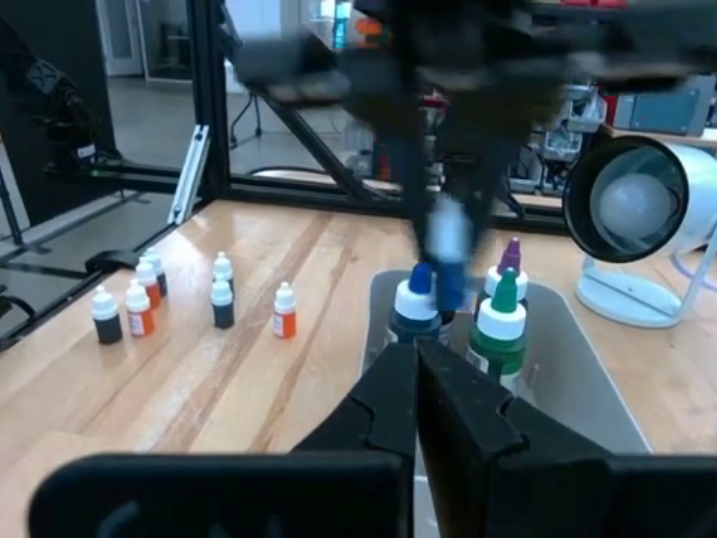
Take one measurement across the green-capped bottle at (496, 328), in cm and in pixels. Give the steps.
True span ≈ 2.9 cm
Edges: (475, 324), (524, 333)
Apparent span = √((524 − 475)² + (333 − 324)²) = 50 px
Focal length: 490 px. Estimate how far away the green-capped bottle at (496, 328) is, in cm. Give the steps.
Depth = focal length × true span / apparent span = 490 × 2.9 / 50 = 28.4 cm
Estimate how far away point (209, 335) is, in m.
0.41
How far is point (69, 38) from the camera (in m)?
2.49
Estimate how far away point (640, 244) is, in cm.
42.6
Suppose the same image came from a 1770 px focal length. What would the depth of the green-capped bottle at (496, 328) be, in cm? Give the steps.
Depth = focal length × true span / apparent span = 1770 × 2.9 / 50 = 102.7 cm
